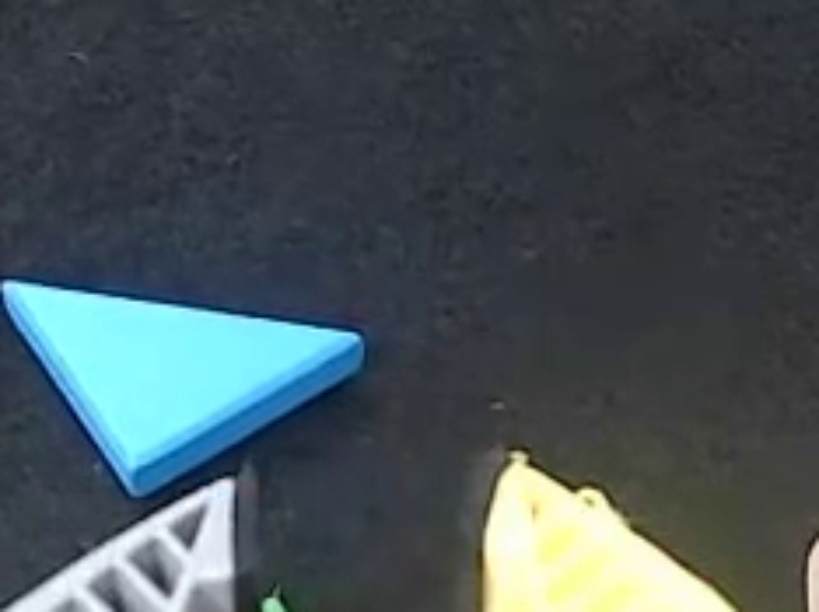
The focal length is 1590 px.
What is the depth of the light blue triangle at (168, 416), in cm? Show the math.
Real size ~ 2.1 cm
Endpoints: (158, 491), (185, 304)
Size in the image = sqrt((185 - 158)**2 + (491 - 304)**2) = 189 px
Depth = focal length * real size / size in the image = 1590 * 2.1 / 189 = 17.7 cm
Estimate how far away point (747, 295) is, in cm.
18.7
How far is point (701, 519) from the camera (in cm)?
17.1
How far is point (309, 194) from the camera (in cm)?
19.5
